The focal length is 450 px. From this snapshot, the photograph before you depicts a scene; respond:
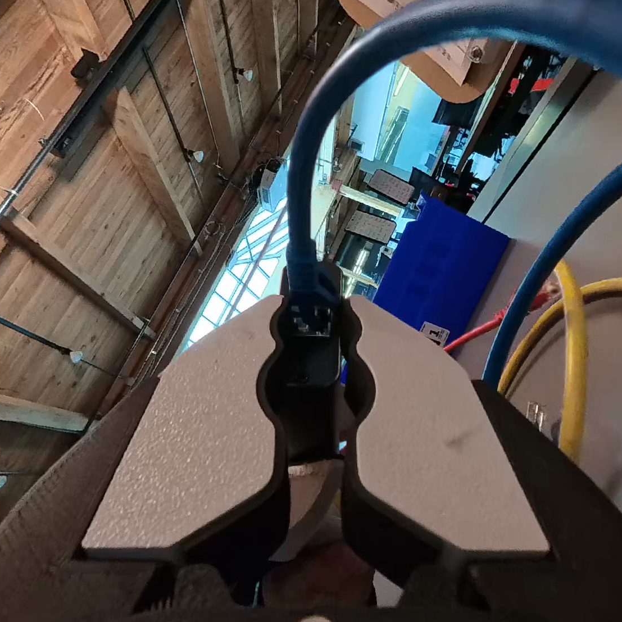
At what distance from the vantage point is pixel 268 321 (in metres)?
0.11

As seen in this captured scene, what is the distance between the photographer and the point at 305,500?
0.520 ft

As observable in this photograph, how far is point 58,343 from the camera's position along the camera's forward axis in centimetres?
436.5

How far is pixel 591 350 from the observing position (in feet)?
0.68

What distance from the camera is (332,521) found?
0.18 m

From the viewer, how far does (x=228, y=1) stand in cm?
483.3

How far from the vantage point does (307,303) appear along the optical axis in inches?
5.16

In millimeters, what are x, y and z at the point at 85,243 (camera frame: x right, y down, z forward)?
(-2063, -596, 4196)

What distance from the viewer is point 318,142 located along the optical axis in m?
0.10

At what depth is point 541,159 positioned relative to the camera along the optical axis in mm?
486
